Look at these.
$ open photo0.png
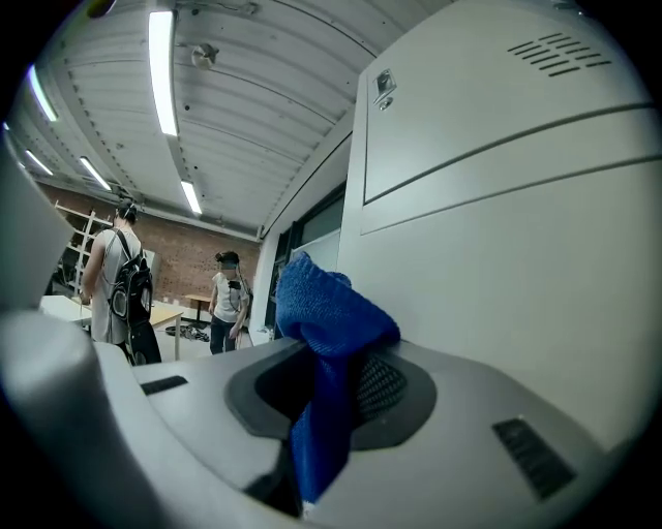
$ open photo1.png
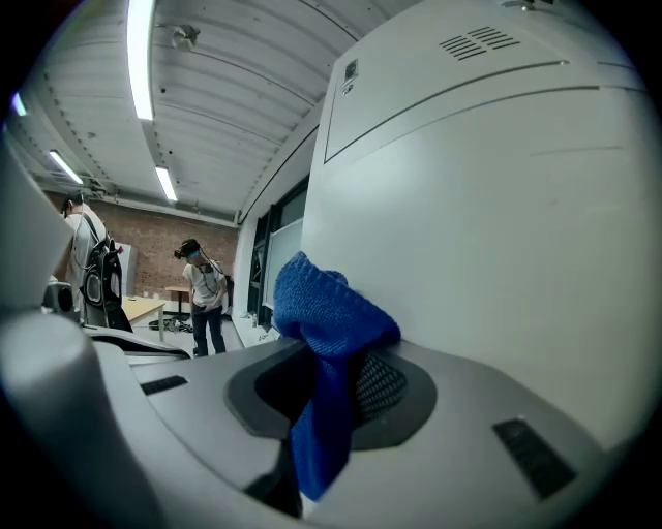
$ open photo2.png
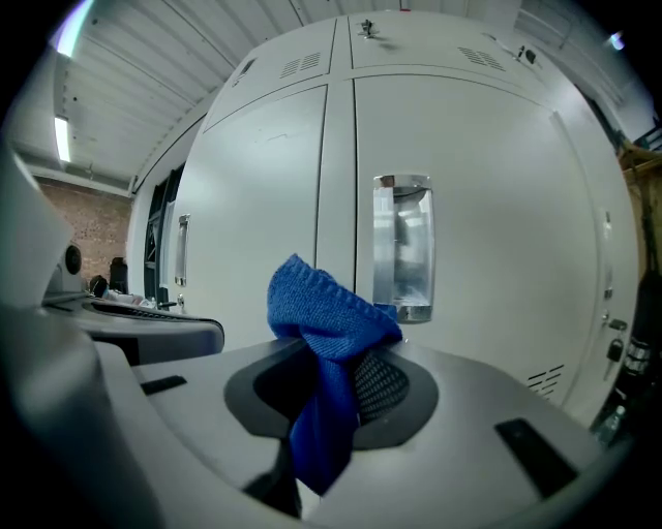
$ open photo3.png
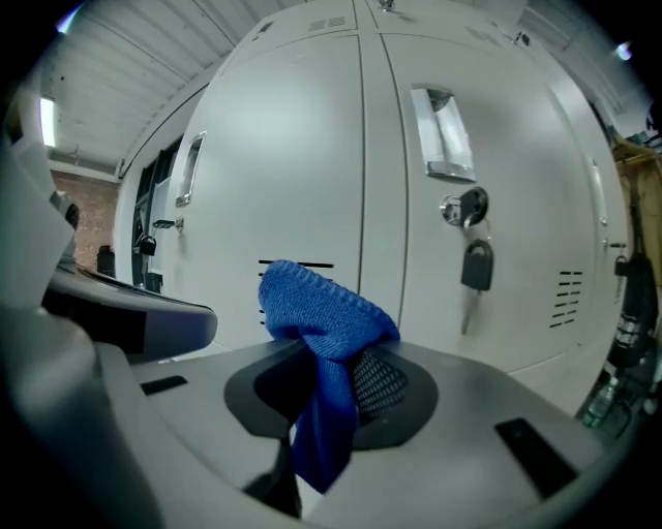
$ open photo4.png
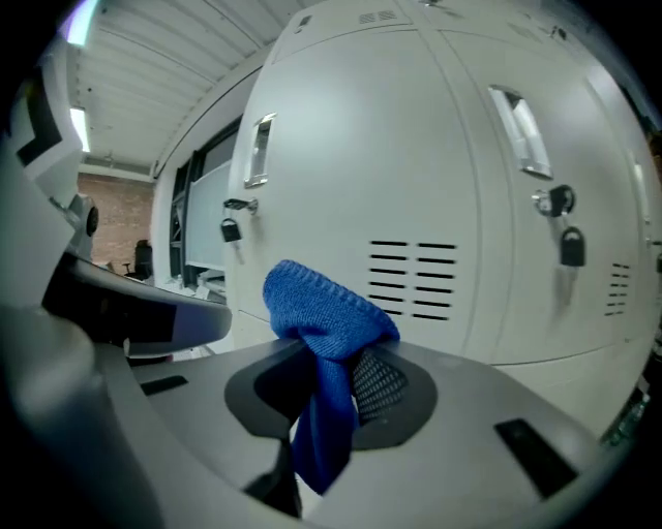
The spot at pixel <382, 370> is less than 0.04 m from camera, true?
no
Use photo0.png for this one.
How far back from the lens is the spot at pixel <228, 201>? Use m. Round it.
2.9
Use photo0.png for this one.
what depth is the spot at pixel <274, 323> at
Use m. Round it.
2.7
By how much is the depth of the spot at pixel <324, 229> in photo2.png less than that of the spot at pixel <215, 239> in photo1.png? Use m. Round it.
3.4
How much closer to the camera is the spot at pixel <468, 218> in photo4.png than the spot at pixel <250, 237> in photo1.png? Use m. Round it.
3.2
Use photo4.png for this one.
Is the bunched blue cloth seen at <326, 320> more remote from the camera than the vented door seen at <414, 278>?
no
